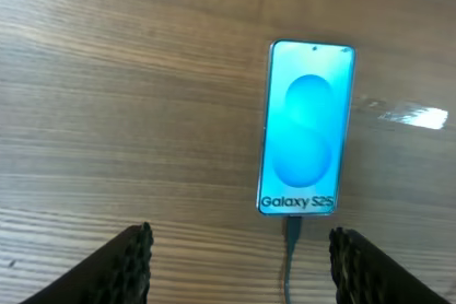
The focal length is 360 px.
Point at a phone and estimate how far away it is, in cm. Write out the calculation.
Pixel: (313, 66)
Edge pixels: (299, 214), (313, 43)
Size in the image = sqrt((313 - 299)^2 + (214 - 43)^2) = 172 px
Real size: about 14.4 cm
Distance = focal length * real size / size in the image = 360 * 14.4 / 172 = 30.1 cm
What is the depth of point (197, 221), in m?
0.29
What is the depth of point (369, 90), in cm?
30.3
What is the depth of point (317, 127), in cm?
29.2
